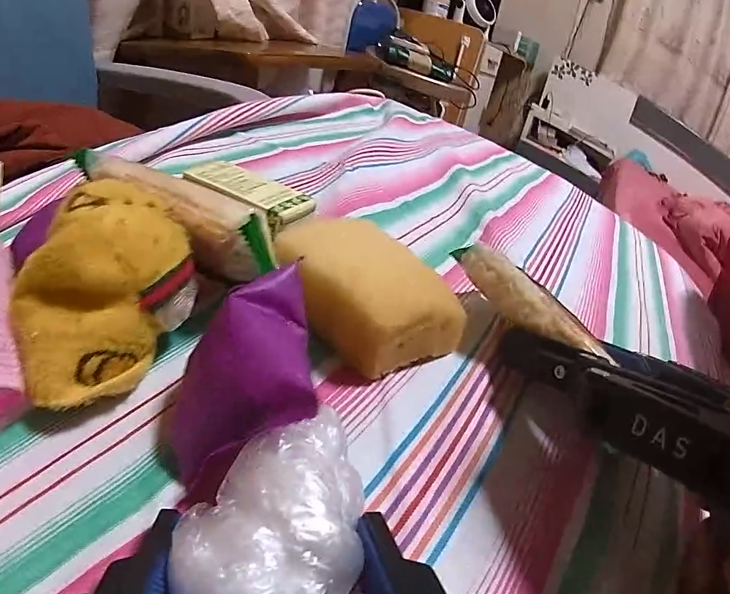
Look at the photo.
Measured from the camera, the farther of pixel <630, 274> and pixel <323, 329> is pixel <630, 274>.
From the lens, pixel <172, 127> is about 318 mm away.
Measured point to point, pixel <152, 426> and pixel <348, 404> are 71 mm apart.
From the camera's viewpoint, the farther of pixel <348, 404> and pixel <346, 101> is pixel <346, 101>.
Pixel <152, 426> sits 130 mm from the camera.
The range from the camera to pixel <646, 416> is 111 mm.
The Euclidean distance from pixel <323, 329> to pixel <630, 274> measures 359 mm.
